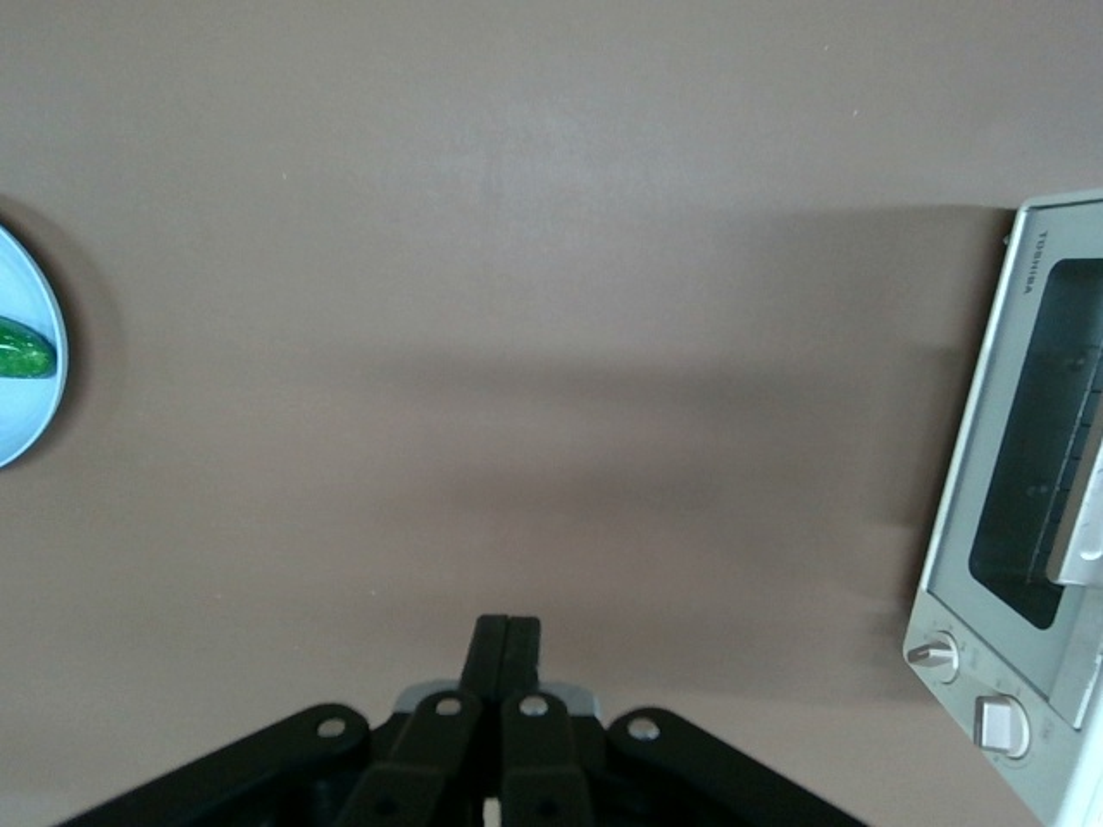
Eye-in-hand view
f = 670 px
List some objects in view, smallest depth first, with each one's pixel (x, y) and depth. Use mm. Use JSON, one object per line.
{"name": "silver toaster oven", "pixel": [1005, 631], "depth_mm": 430}
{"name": "green cucumber", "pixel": [24, 352], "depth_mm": 495}
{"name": "light blue plate", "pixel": [26, 405], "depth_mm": 522}

